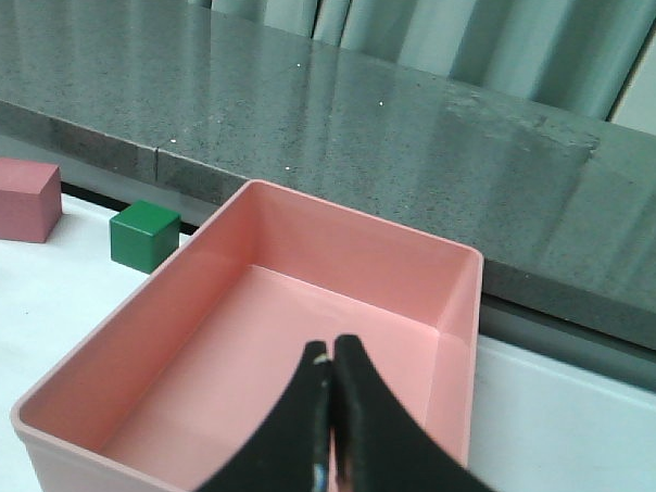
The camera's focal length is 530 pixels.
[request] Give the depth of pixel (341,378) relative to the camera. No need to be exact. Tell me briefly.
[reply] That's 9 centimetres.
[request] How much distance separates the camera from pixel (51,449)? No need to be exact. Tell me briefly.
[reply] Looks like 28 centimetres.
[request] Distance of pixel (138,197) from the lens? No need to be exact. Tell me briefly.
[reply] About 60 centimetres from the camera.
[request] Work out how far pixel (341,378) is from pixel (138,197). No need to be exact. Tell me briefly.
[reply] 56 centimetres or so.
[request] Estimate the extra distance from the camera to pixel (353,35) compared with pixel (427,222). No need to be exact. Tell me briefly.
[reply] 53 centimetres.
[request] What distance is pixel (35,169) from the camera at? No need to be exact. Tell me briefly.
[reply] It's about 55 centimetres away.
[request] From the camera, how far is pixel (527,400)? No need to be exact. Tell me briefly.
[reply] The camera is 51 centimetres from pixel (527,400).
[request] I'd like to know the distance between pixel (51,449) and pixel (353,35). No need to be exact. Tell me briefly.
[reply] Best guess: 98 centimetres.
